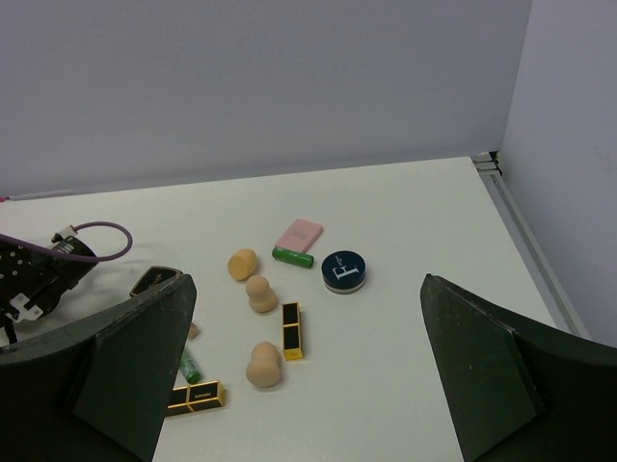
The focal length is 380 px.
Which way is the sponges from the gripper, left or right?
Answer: left
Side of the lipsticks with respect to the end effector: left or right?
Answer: left
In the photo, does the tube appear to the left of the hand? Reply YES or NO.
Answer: YES
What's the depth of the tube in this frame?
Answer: 59 cm
